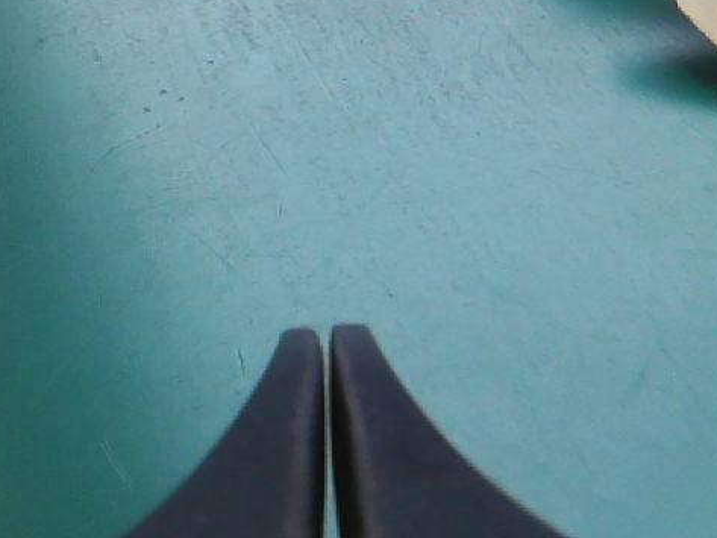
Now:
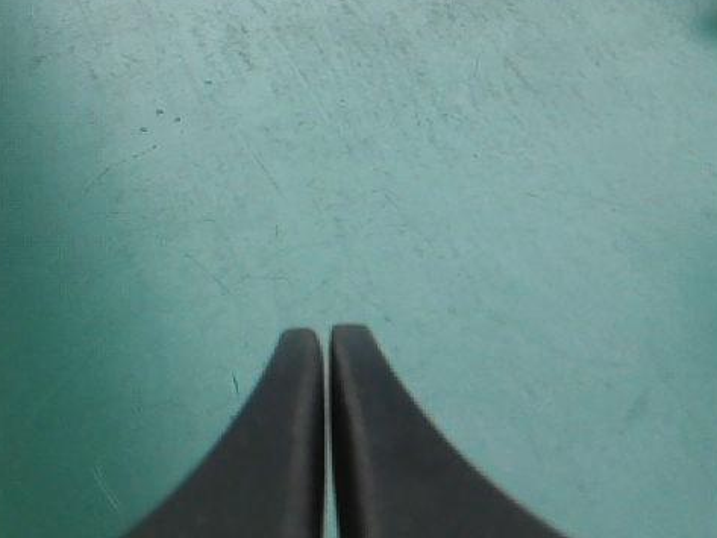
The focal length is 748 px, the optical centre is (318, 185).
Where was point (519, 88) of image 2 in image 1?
[521, 65]
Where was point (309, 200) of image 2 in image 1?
[313, 179]
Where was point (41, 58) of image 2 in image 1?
[44, 39]
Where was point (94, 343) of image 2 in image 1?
[102, 320]
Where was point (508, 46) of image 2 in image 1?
[511, 23]
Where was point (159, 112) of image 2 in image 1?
[163, 92]
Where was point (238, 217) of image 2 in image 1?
[242, 196]
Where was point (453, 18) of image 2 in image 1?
out of view
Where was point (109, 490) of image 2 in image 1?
[119, 463]
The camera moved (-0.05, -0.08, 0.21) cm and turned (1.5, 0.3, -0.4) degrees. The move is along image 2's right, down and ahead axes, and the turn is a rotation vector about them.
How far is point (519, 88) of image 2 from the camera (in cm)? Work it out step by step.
In image 1: (521, 65)
Lens distortion: small
Corrected for the turn = (521, 65) rotated by (-1.5, -0.3, 0.4) degrees = (517, 87)
Shift in x = 517 - 519 = -2 px, too small to triangulate
Depth ≈ 37.3 cm
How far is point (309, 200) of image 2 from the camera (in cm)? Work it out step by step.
In image 1: (313, 179)
Lens distortion: small
Corrected for the turn = (313, 179) rotated by (-1.5, -0.3, 0.4) degrees = (309, 199)
Shift in y = 199 - 200 = -1 px, too small to triangulate
Depth ≈ 33.2 cm
